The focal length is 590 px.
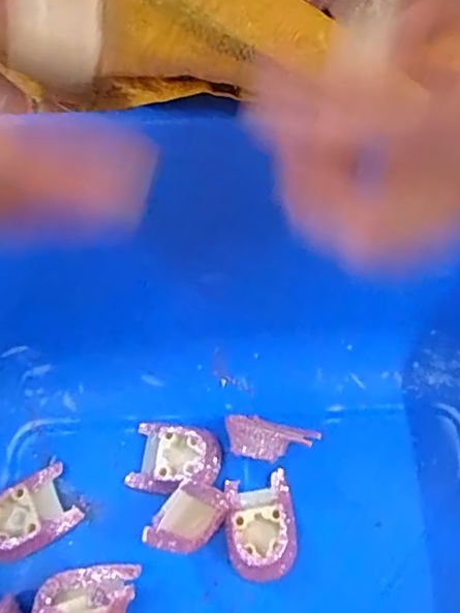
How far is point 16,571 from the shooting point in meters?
0.370

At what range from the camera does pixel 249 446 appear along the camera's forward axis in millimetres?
360

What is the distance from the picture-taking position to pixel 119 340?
1.299 feet

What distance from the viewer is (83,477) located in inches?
15.26

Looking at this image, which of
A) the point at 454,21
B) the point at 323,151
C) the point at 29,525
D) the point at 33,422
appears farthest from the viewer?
the point at 33,422

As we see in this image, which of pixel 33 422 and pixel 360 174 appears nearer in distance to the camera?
pixel 360 174

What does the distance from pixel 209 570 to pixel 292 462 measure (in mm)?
77

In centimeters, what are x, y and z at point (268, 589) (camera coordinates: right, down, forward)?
(2.3, 16.2, 36.2)

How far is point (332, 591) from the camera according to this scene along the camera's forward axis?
1.182ft

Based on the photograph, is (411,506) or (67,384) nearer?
(411,506)

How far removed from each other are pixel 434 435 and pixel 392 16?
294 millimetres

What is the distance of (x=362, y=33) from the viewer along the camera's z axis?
0.547 ft

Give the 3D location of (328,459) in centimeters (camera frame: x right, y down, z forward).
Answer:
(6.4, 9.6, 38.6)

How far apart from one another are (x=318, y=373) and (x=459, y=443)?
9.9cm

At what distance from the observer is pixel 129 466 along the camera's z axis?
1.271 ft

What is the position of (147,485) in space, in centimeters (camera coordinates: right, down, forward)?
(-4.9, 10.6, 37.5)

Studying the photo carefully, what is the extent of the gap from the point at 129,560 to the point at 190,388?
104mm

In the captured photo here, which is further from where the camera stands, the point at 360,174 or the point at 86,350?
the point at 86,350

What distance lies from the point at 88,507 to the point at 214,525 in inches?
3.07

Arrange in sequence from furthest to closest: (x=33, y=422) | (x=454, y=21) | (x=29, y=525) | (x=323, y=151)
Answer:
(x=33, y=422) → (x=29, y=525) → (x=323, y=151) → (x=454, y=21)

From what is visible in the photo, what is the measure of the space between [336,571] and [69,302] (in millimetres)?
229

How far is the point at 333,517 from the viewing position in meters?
0.375

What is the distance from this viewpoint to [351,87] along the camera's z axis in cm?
17.1
